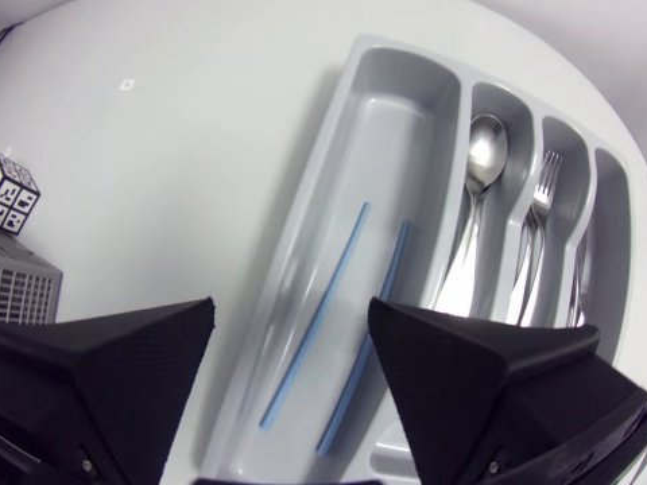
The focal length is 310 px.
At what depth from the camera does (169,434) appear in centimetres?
7.0

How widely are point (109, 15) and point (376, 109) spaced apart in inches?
18.04

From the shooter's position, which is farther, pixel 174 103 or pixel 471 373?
pixel 174 103

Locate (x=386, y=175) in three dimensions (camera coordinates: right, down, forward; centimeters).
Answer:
(4.8, -5.0, 22.7)

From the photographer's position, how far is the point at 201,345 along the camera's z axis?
95 mm

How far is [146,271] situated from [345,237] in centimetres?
15.6

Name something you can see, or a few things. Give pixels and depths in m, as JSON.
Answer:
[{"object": "tray", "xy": [401, 121], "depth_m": 0.237}]

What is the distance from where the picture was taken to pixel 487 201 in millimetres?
220

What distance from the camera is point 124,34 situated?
10.96 inches

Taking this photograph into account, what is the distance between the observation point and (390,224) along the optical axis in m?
0.219

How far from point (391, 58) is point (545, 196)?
0.171 meters

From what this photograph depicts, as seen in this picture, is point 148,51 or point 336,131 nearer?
point 336,131

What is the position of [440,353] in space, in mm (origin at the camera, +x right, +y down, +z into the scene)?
(29, 27, 68)

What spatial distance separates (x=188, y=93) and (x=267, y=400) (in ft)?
0.901

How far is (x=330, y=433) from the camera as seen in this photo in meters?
0.183

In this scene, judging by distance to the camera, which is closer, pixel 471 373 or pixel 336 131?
pixel 471 373

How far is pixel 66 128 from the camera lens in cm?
24.5

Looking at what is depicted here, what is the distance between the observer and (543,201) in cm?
21.1
